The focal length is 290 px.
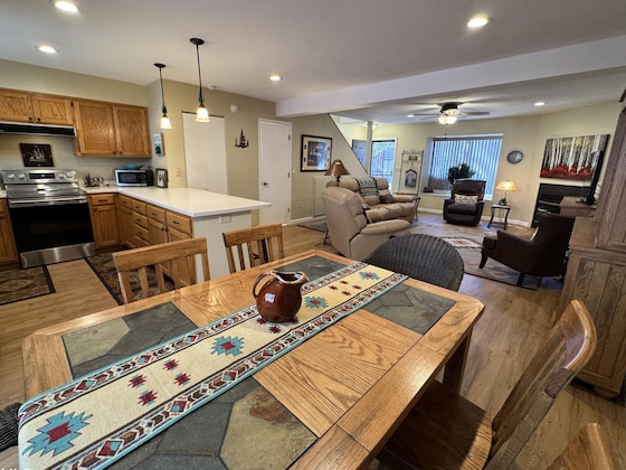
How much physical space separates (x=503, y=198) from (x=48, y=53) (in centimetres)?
826

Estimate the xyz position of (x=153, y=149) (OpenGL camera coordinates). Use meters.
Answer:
(-2.49, 1.34, -4.33)

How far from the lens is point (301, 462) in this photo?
1.99 feet

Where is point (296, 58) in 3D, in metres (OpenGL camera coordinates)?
(-0.18, 1.88, -3.03)

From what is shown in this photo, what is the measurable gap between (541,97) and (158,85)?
5.81 m

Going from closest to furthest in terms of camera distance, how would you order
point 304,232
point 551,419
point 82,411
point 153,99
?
point 82,411
point 551,419
point 153,99
point 304,232

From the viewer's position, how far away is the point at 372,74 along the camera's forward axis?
356 cm

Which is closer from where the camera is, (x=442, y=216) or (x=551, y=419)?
(x=551, y=419)

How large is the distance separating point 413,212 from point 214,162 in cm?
411

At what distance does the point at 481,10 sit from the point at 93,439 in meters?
3.02

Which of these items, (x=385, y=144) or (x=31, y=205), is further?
(x=385, y=144)

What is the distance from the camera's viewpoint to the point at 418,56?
2963mm

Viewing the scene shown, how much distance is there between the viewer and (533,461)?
4.92 feet

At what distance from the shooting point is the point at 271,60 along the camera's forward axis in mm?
3100

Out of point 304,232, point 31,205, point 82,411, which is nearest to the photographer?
point 82,411

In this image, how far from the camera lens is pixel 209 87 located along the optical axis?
14.0ft

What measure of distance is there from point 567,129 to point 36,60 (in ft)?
27.7

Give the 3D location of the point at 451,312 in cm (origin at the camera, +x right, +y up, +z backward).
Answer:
(57, -32, -124)

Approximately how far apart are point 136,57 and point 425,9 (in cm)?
291

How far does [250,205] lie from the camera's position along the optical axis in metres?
2.79

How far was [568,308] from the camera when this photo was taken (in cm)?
93

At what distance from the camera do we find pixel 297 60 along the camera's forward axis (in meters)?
3.10

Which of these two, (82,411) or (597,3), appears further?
(597,3)
